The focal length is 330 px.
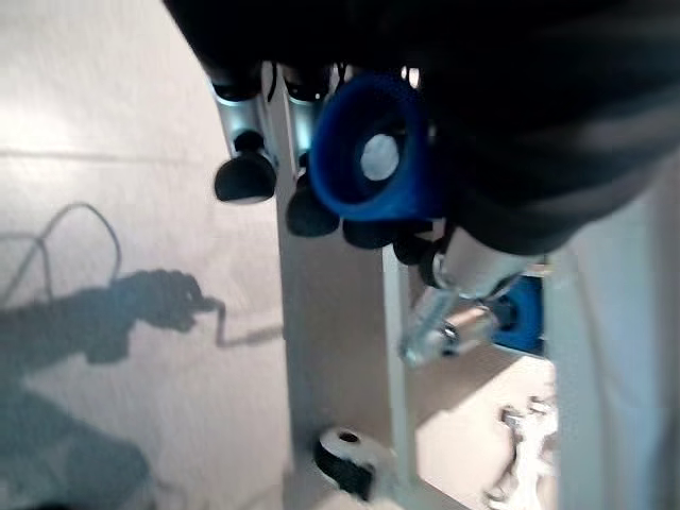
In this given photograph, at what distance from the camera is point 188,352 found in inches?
18.95

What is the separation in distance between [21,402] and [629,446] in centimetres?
54.8

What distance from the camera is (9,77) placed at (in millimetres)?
343

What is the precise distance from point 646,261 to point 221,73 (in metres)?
0.213

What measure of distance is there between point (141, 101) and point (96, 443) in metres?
0.437

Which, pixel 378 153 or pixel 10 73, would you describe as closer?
pixel 378 153

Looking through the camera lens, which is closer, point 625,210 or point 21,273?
point 625,210

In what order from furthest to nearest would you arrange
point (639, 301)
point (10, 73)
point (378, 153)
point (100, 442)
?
point (100, 442) → point (10, 73) → point (639, 301) → point (378, 153)

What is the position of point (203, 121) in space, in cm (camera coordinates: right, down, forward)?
(-20.9, -22.0, 48.4)

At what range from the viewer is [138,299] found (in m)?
0.436

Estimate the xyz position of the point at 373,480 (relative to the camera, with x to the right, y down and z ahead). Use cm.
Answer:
(4.3, 34.3, 54.7)

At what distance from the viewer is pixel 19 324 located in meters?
0.359

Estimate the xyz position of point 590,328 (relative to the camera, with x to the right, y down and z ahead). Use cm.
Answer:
(14.2, 3.3, 19.5)

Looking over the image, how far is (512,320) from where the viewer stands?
0.839ft

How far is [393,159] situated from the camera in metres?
0.091

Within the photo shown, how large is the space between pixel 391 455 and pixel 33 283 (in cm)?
59.0

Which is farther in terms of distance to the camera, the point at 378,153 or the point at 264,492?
the point at 264,492

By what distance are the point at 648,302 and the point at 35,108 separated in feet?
1.861

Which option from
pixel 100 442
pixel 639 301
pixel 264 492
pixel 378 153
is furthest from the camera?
pixel 264 492

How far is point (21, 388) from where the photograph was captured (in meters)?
0.362

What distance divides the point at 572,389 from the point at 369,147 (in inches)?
8.02

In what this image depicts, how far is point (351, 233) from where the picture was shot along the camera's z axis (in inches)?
4.92

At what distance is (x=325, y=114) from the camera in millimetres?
94
